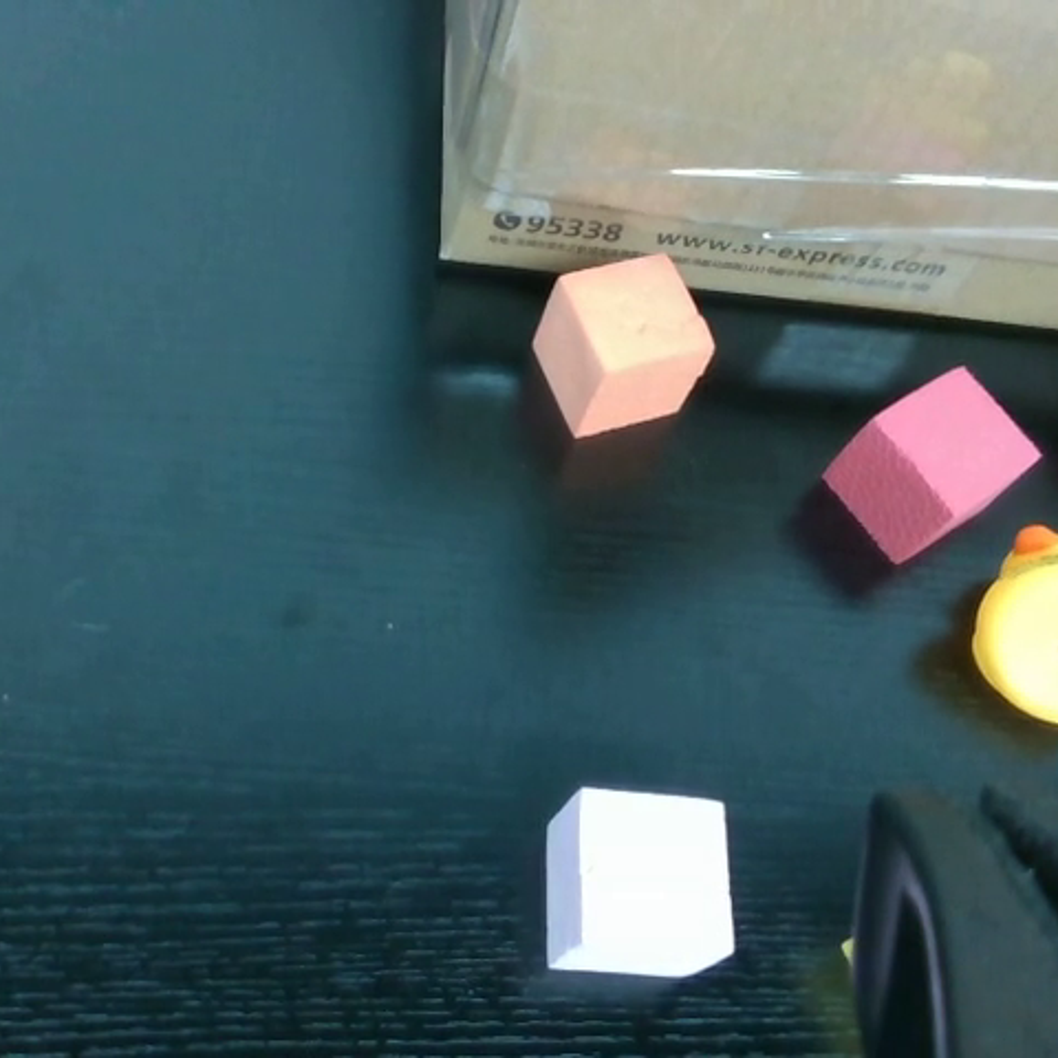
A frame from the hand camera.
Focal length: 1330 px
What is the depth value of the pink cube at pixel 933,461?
Approximately 37 centimetres
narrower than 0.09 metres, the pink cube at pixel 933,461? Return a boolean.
True
